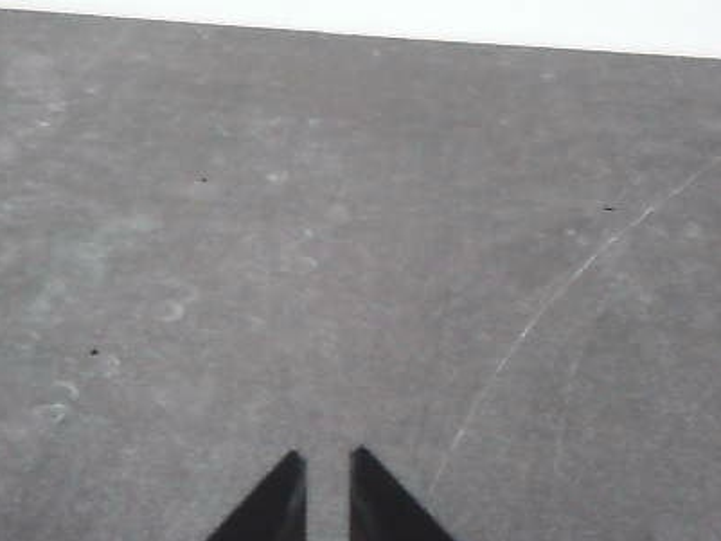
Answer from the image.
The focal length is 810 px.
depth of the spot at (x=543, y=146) about 53.1 cm
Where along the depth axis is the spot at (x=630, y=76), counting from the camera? about 65.4 cm
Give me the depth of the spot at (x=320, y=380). about 32.1 cm
